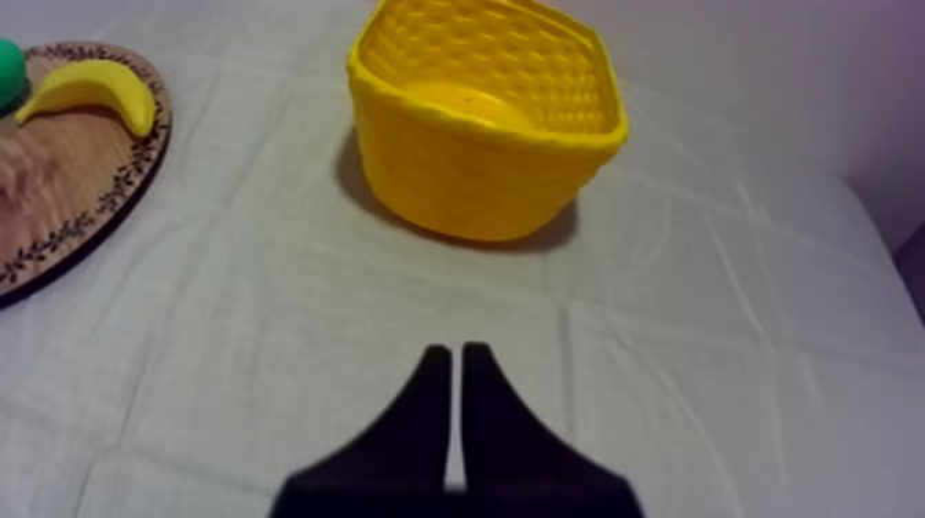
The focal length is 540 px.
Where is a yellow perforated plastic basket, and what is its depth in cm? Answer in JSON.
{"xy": [493, 127], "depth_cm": 27.9}
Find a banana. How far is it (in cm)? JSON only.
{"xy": [94, 81], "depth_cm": 30.5}
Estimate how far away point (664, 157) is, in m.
0.52
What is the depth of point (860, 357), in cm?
42.6
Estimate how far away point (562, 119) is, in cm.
43.4
